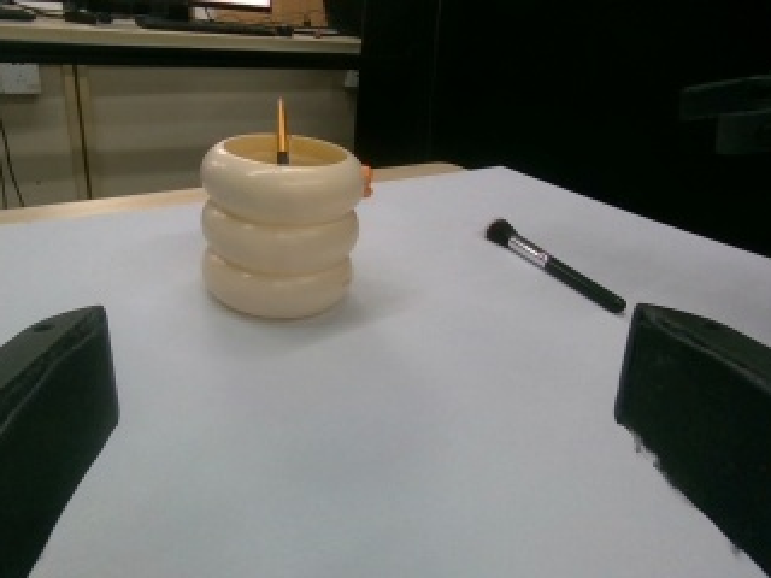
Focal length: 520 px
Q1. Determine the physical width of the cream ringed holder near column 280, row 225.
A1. Approximately 0.095 m

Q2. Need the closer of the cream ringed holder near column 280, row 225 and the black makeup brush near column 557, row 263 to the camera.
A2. The cream ringed holder

